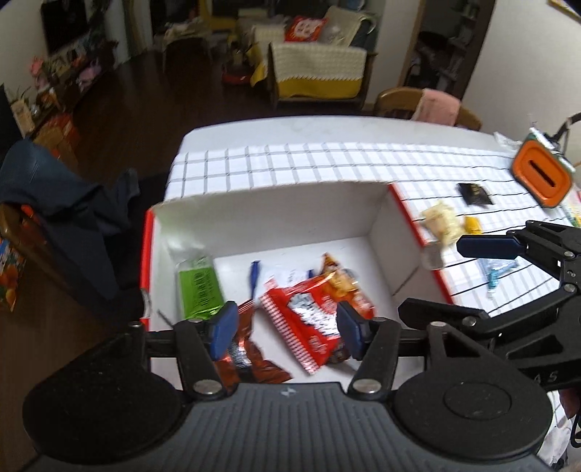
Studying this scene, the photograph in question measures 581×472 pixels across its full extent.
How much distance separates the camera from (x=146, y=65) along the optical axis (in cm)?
276.8

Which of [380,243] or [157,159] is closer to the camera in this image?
[380,243]

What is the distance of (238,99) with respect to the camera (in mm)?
2064

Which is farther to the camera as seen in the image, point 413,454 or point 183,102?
point 183,102

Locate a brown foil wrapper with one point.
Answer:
(247, 355)

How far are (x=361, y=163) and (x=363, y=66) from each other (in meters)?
1.730

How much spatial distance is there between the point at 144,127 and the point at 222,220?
6.634ft

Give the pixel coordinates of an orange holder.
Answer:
(540, 175)

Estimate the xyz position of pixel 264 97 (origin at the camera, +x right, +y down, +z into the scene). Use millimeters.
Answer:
(-199, -1239, 2090)

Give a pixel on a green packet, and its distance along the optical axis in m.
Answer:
(198, 287), 0.278 m

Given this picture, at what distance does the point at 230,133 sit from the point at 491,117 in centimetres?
123.0

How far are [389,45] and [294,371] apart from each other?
92.11 inches

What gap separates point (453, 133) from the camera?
0.627 metres

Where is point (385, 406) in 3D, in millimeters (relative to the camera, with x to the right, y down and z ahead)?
(23, 38, 52)

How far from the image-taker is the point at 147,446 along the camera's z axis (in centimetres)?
3.7

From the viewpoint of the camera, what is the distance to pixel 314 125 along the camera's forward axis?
1.840 feet

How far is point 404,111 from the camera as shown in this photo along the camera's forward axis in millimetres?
785

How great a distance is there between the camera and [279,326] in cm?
28.1

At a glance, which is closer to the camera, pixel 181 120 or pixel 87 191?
pixel 87 191

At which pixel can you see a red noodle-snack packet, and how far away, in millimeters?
(311,308), 277 millimeters

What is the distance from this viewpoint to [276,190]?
0.932 ft

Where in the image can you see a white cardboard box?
(272, 214)
